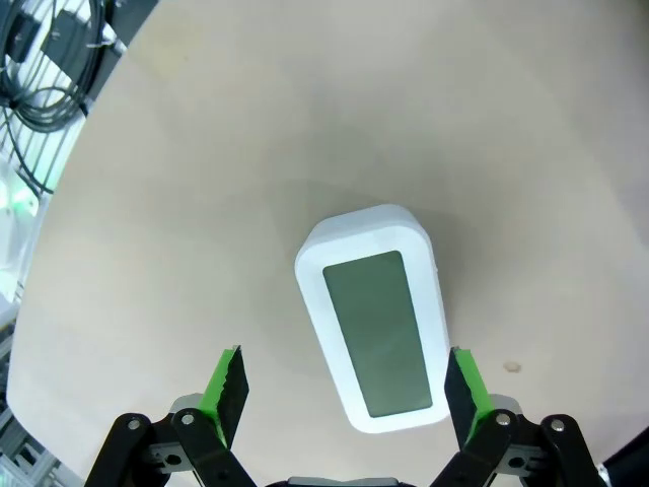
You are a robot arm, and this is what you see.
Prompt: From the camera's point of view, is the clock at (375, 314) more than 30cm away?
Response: no

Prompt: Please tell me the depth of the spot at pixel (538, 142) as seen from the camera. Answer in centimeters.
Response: 19.1

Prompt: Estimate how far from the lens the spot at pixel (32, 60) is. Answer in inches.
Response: 13.0

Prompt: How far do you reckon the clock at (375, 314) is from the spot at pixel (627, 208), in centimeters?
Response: 19.6

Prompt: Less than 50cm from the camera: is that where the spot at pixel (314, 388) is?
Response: yes

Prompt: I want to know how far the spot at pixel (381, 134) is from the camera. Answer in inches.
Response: 7.9

